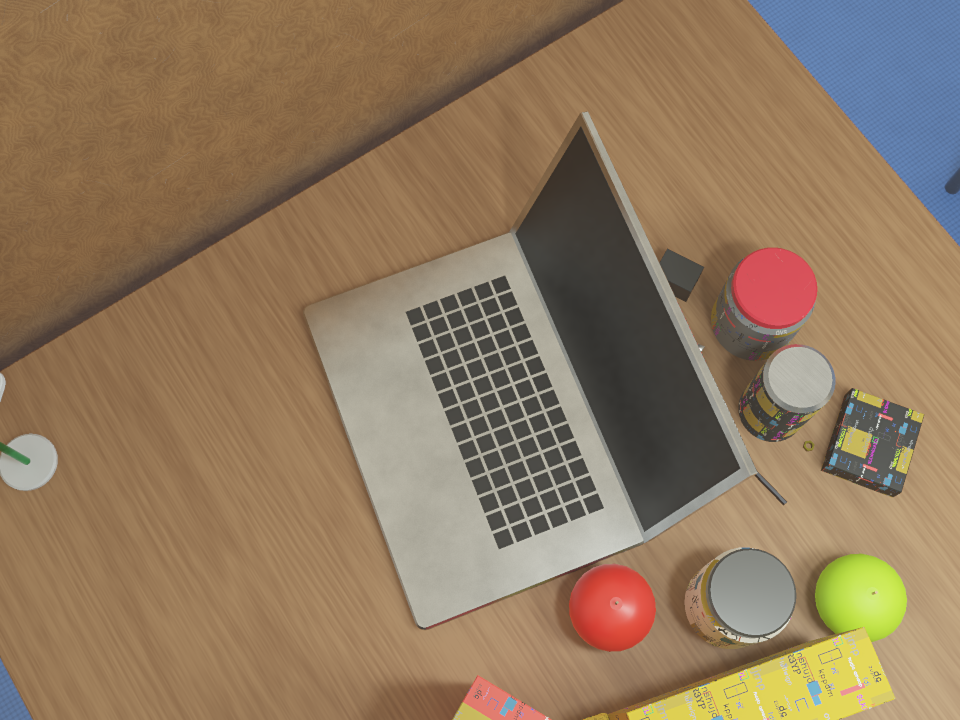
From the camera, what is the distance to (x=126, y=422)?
1.180m

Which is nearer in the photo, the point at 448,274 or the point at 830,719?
the point at 830,719

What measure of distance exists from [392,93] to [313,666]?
1.993 ft

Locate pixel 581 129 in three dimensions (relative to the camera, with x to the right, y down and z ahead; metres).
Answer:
(0.091, -0.207, 1.041)

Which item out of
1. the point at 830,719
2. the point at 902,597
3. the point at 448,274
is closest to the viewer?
the point at 830,719

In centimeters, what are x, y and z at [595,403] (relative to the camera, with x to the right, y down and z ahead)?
(11.4, 4.3, 114.6)

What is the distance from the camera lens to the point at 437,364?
118.1cm

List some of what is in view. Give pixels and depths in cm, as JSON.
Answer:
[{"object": "laptop", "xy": [527, 397], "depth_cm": 117.1}, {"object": "jar", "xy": [740, 598], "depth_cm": 100.7}]

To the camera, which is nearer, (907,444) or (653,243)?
(907,444)

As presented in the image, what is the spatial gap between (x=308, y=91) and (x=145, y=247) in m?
0.246

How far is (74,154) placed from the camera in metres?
1.027

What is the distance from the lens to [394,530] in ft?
3.714

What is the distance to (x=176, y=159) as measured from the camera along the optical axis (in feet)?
3.698

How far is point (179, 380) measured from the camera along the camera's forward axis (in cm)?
119.3

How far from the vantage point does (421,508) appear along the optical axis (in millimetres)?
1138

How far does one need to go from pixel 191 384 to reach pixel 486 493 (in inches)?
12.79

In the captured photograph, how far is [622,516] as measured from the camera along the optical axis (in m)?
1.134

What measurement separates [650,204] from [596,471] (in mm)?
302
